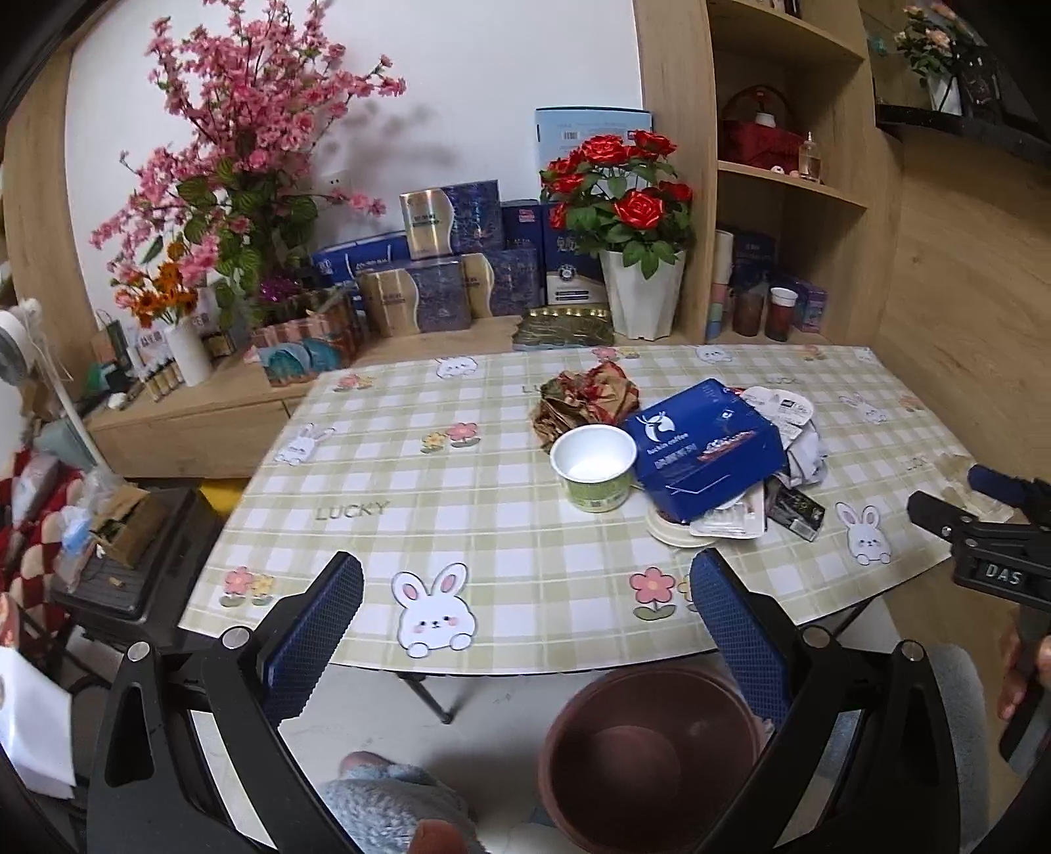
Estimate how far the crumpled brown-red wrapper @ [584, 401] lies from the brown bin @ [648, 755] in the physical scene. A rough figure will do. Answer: About 579 mm
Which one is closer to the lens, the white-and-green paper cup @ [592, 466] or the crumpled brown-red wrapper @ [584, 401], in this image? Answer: The white-and-green paper cup
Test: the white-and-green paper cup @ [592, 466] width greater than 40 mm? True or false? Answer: True
